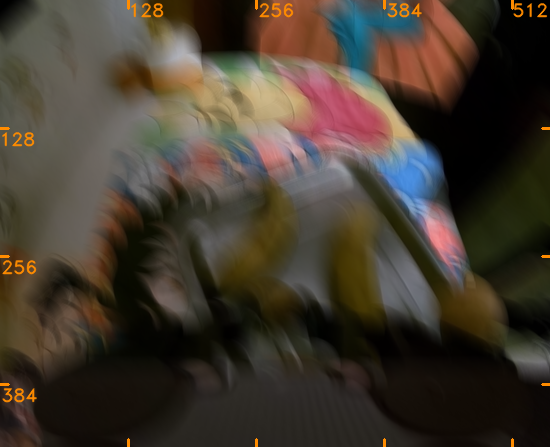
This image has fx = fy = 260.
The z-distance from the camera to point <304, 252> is twenty-one centimetres.
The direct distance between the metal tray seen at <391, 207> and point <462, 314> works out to thirteen centimetres.
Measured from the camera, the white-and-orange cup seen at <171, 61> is twenty-seven centimetres away.
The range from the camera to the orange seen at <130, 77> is thirty centimetres.
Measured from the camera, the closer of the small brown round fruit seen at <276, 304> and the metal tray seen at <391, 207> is the small brown round fruit.
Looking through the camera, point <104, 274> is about nineteen centimetres away.
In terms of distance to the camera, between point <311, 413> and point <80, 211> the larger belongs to point <80, 211>.
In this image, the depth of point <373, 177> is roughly twenty-three centimetres.
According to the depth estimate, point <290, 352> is eighteen centimetres from the camera.
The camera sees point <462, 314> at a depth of twelve centimetres.
